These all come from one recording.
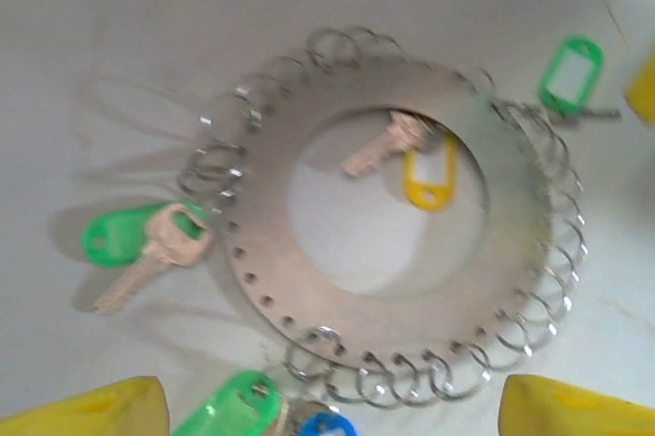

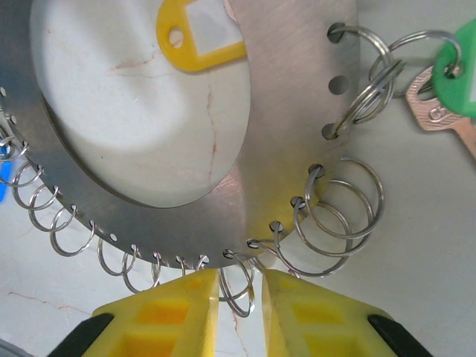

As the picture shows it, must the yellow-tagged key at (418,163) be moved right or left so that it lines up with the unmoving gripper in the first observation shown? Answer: Left
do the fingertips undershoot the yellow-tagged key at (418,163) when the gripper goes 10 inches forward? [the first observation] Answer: No
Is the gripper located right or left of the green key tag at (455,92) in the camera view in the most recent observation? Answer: Left
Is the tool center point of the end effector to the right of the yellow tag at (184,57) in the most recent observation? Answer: Yes
